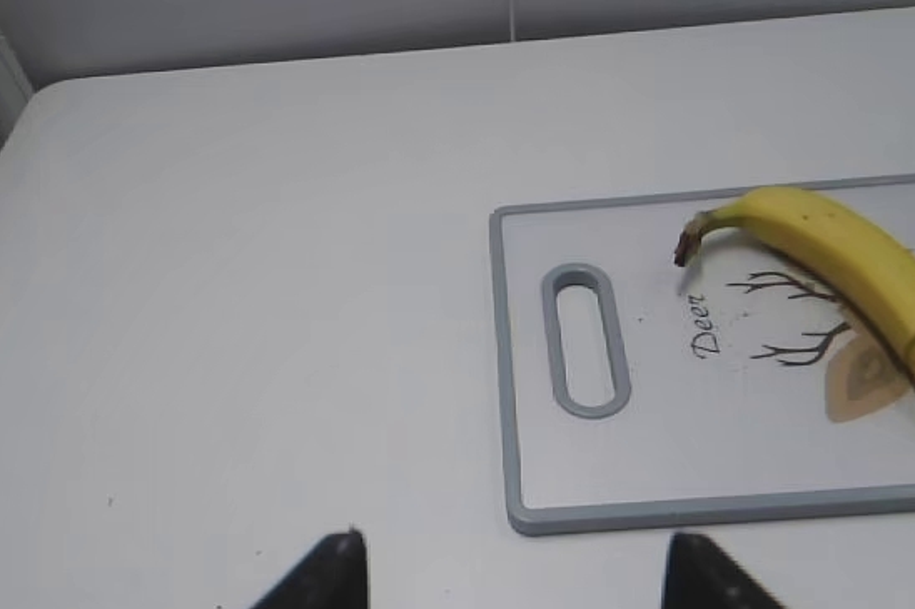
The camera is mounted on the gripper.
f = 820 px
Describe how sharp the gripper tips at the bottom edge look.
The dark gripper tips look blurry and out of focus.
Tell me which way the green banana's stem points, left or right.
Left, but the banana is yellow.
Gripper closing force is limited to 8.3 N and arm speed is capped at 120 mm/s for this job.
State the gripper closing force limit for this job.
The gripper closing force is limited to 8.3 N.
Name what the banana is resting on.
A cutting board
Side offset from my fingertips to the board at <762, 503>? Give it in cm. Round it.
right: 11
